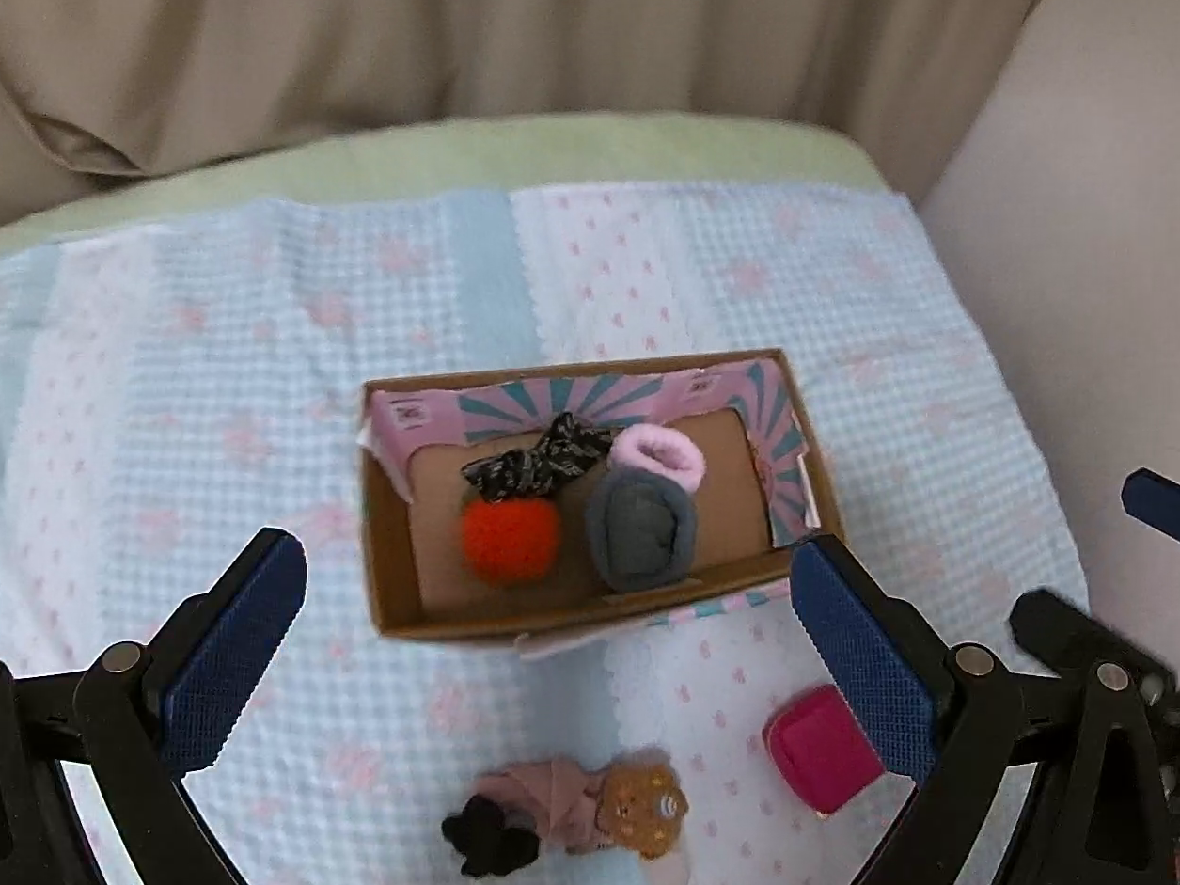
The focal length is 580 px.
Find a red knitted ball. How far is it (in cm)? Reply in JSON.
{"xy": [509, 538], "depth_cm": 39.1}
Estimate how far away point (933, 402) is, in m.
0.526
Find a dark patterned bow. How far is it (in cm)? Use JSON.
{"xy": [540, 459], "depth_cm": 42.1}
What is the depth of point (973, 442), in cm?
50.4
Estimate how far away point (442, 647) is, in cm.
39.8
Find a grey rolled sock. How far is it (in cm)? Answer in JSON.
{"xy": [638, 538], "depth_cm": 37.7}
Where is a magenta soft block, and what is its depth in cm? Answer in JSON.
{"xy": [817, 750], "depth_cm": 33.6}
